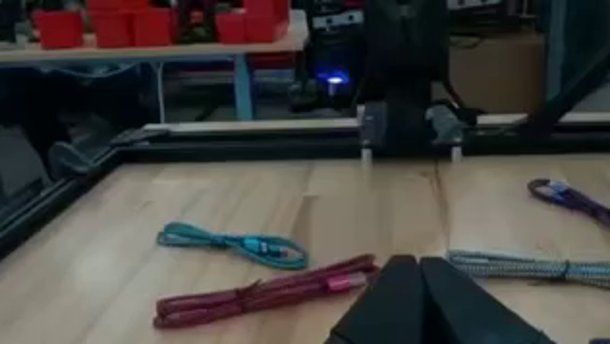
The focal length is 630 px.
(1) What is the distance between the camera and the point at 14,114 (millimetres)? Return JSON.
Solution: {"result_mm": 3017}
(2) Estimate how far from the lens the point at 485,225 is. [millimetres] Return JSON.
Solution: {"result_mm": 564}
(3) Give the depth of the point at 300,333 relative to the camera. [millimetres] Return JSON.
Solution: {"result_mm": 428}
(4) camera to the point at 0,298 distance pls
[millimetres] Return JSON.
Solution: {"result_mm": 510}
